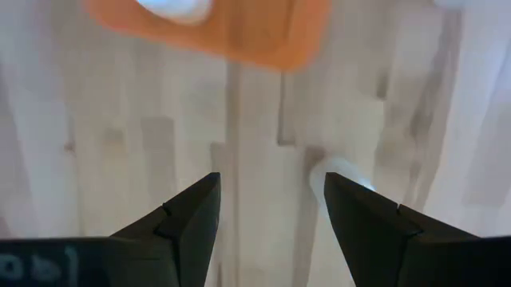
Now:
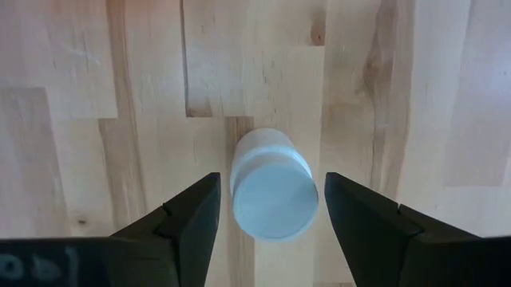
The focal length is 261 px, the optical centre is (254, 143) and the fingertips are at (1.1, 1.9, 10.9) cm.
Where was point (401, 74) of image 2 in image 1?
[438, 124]
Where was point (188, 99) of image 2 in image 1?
[280, 131]
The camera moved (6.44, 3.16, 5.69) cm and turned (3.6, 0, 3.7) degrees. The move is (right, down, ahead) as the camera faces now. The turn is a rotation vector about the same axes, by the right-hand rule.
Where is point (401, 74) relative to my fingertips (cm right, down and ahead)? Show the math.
Same point in image 1: (438, 124)
Lens distortion: small
Without the rotation = (438, 124) rotated by (-3.6, 0, -3.7) degrees = (436, 129)
Disparity in y = 129 − 74 = 55 px
Pixels from centre = 129 − 143 = -14 px
Depth = (focal length × move down − pixels from centre × move ahead) / disparity = (261 × 3.16 − (-14) × 5.69) / 55 = (824.76 − (-79.66)) / 55 = 904.42 / 55 = 16.4 cm
Right of the camera = (x − centre x) × depth / focal length = (401 − 254) × 16.4 / 261 = 9.2 cm
Down from the camera = (y − centre y) × depth / focal length = (74 − 143) × 16.4 / 261 = -4.3 cm
Offset = (right, down, depth) − fingertips = (9.2, -4.3, 16.4) − (1.1, 1.9, 10.9) = (8.1, -6.2, 5.5) cm
Between the fingers? no
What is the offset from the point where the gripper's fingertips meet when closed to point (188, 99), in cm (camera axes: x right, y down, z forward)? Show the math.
Same point in image 1: (280, 131)
Lens distortion: small
Without the rotation = (280, 131) rotated by (-3.6, 0, -3.7) degrees = (280, 146)
Disparity in x = 280 − 188 = 92 px
Pixels from centre = 280 − 254 = 26 px
Depth = (focal length × move right − pixels from centre × move ahead) / disparity = (261 × 6.44 − 26 × 5.69) / 92 = (1680.84 − 147.94) / 92 = 1532.9 / 92 = 16.7 cm
Right of the camera = (x − centre x) × depth / focal length = (188 − 254) × 16.7 / 261 = -4.2 cm
Down from the camera = (y − centre y) × depth / focal length = (99 − 143) × 16.7 / 261 = -2.8 cm
Offset = (right, down, depth) − fingertips = (-4.2, -2.8, 16.7) − (1.1, 1.9, 10.9) = (-5.3, -4.7, 5.8) cm
Between the fingers? no
